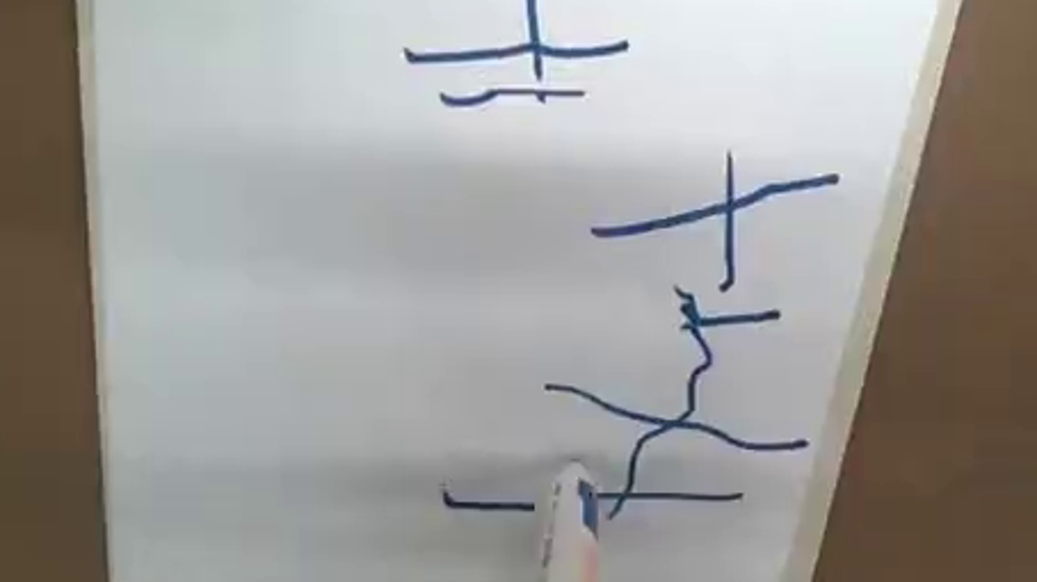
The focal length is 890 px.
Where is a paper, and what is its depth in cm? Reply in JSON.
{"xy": [503, 142], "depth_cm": 23.5}
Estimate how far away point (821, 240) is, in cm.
25.1
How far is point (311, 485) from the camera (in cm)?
26.7
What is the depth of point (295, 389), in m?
0.26
